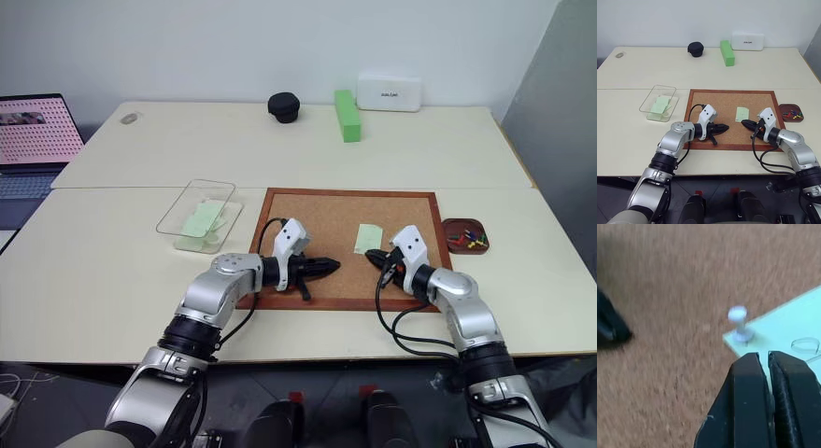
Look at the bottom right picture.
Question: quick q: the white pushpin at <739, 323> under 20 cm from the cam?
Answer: yes

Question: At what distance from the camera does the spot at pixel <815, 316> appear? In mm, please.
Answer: approximately 129 mm

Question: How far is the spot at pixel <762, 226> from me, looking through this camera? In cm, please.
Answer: approximately 18.2 cm

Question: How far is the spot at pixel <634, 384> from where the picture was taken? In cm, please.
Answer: approximately 11.8 cm

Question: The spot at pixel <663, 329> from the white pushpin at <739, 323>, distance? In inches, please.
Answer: approximately 1.3 in

